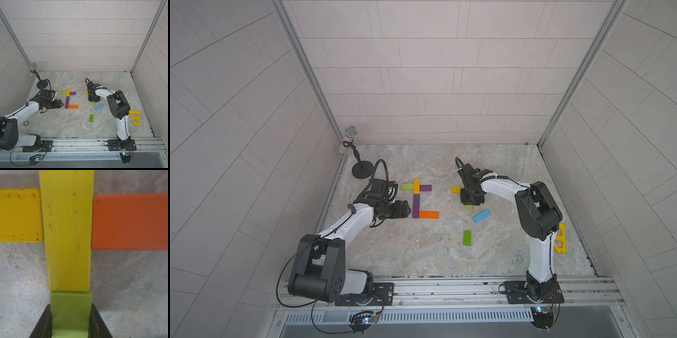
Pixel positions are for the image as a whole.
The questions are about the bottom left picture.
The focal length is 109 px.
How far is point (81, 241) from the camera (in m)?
0.066
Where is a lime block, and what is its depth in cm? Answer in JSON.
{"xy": [70, 313], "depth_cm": 7.9}
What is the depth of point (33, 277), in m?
0.093
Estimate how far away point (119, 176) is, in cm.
6.9
